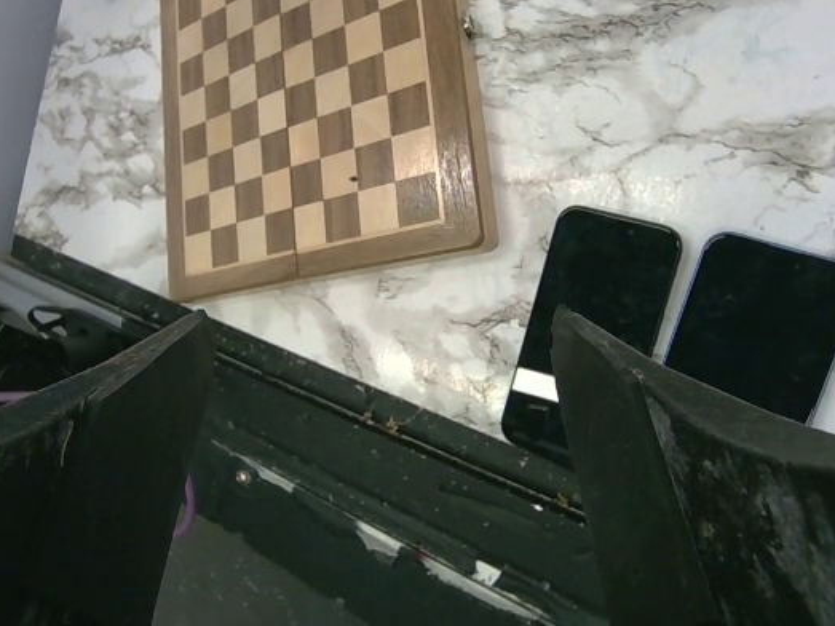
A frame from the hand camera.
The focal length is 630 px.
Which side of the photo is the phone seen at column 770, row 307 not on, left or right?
left
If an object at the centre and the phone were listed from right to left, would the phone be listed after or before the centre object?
before
